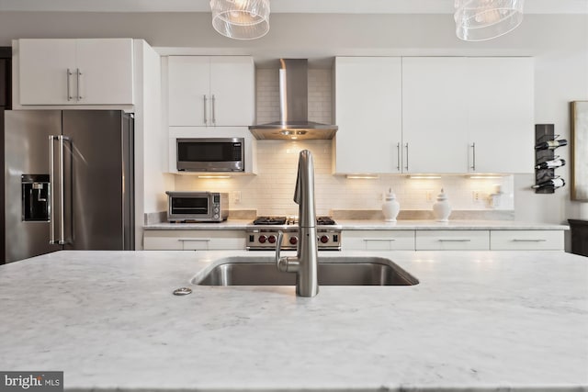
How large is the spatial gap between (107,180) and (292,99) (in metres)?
1.78

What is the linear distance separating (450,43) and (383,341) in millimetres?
3158

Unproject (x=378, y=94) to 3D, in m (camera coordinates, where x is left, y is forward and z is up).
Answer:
(-0.77, 3.22, 0.93)

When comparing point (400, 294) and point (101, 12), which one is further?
point (101, 12)

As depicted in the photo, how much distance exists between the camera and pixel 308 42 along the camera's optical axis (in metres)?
3.14

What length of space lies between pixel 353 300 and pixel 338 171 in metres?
2.43

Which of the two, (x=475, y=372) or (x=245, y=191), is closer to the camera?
(x=475, y=372)

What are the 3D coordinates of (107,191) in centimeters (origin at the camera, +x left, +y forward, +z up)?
(143, 272, 4)

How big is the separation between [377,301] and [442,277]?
37cm

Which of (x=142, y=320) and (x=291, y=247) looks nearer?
(x=142, y=320)

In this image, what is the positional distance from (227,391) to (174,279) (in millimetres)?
685

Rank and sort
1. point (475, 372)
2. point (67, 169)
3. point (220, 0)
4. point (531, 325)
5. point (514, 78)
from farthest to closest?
point (514, 78) → point (67, 169) → point (220, 0) → point (531, 325) → point (475, 372)

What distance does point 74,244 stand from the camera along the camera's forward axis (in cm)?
268

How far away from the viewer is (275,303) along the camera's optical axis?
87 centimetres

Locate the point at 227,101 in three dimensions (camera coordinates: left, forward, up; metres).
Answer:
(0.61, 3.25, 0.87)

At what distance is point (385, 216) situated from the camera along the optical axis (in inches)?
131

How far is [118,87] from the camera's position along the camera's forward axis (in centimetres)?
291

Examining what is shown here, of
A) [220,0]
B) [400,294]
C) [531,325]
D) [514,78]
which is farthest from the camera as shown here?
[514,78]

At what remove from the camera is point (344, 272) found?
1473mm

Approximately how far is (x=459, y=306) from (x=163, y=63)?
3.26 m

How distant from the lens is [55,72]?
9.61 feet

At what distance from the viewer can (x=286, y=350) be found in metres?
0.61

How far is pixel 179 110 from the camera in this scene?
3256 mm
